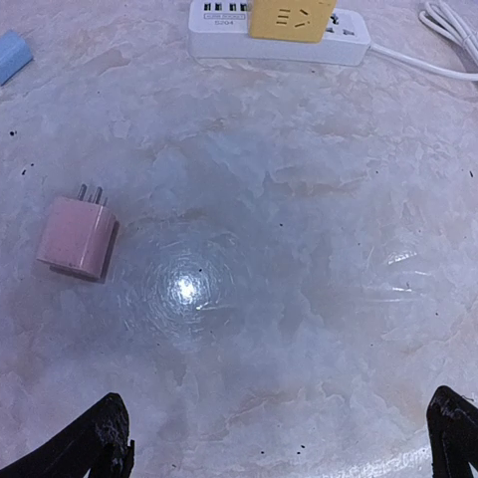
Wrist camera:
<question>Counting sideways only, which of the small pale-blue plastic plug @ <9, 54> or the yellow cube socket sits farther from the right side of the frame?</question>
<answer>The small pale-blue plastic plug.</answer>
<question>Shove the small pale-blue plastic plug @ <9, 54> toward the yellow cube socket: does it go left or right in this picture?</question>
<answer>Right.</answer>
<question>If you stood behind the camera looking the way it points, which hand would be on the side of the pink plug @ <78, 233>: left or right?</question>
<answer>Left.</answer>
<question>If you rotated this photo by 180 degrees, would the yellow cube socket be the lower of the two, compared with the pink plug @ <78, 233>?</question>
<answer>Yes.</answer>
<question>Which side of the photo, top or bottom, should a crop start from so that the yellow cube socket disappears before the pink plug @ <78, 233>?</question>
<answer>Top.</answer>
